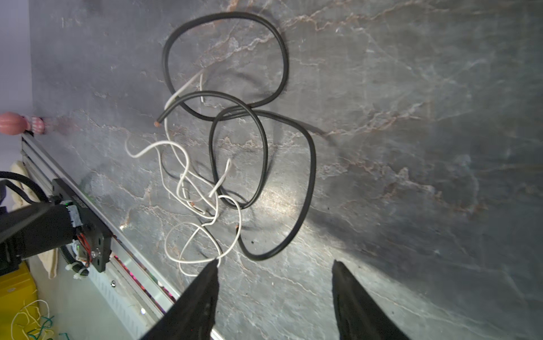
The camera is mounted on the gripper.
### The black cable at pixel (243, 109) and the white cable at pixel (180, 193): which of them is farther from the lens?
white cable

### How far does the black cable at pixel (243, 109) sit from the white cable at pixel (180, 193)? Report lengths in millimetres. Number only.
109

